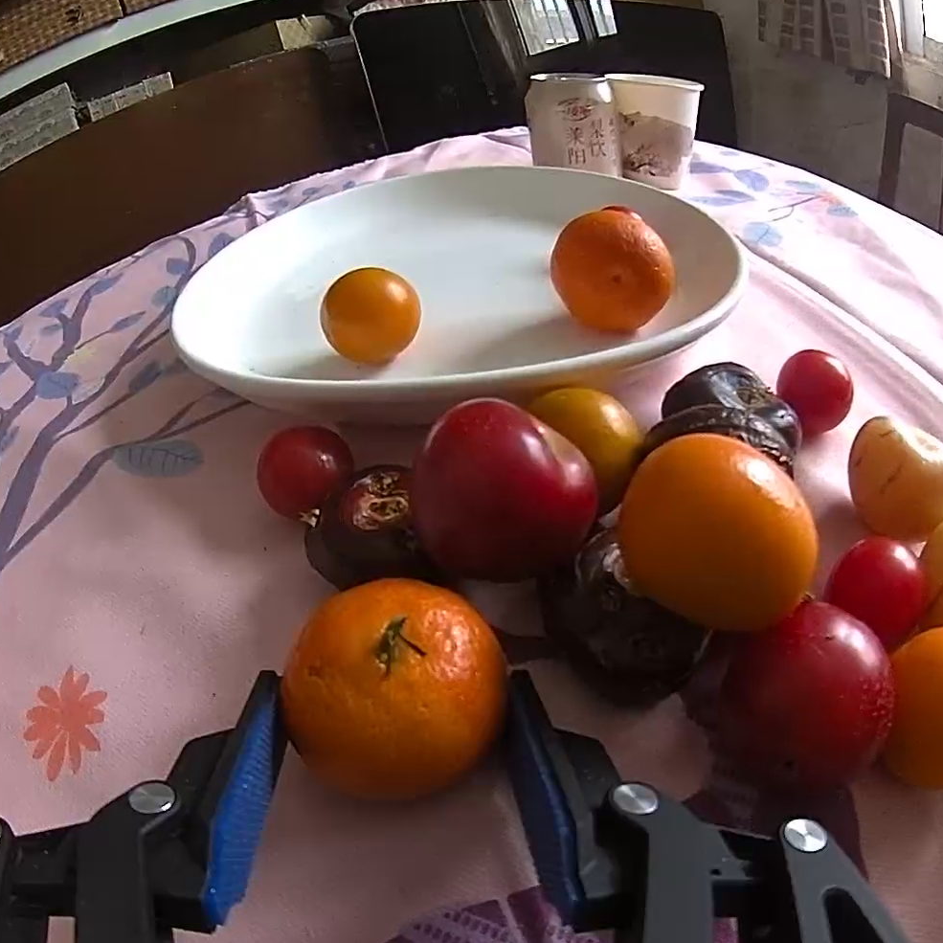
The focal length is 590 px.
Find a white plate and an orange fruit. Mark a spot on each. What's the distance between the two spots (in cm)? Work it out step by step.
White plate: at (472, 234), depth ≈ 30.3 cm
Orange fruit: at (397, 670), depth ≈ 10.1 cm
Difference in the image plane ≈ 20.5 cm
Depth difference = 30.3 - 10.1 = 20.2 cm
Straight-line distance = √(difference in the image plane² + depth difference²) = √(20.5² + 20.2²) = 28.8 cm
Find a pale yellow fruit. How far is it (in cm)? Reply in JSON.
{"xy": [886, 449], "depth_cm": 12.4}
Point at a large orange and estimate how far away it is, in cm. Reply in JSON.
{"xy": [610, 263], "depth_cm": 18.3}
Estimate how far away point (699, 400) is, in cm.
15.6
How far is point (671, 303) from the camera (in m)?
0.215
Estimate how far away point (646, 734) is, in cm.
11.8
